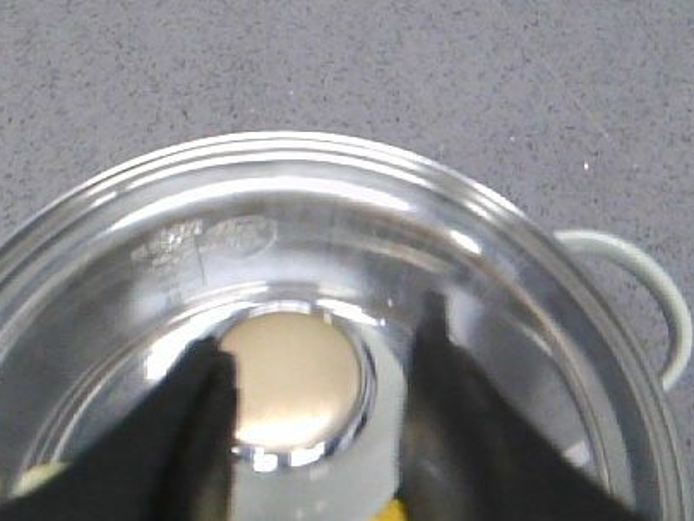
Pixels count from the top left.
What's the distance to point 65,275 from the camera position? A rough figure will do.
In camera coordinates, point 65,275 has a depth of 29 centimetres.
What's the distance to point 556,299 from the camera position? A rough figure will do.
In camera coordinates, point 556,299 has a depth of 30 centimetres.
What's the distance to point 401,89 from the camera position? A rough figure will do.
In camera coordinates, point 401,89 has a depth of 53 centimetres.
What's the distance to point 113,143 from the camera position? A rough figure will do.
In camera coordinates, point 113,143 has a depth of 49 centimetres.
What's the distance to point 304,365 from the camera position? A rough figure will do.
In camera coordinates, point 304,365 has a depth of 21 centimetres.
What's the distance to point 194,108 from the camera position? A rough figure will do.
In camera coordinates, point 194,108 has a depth of 51 centimetres.
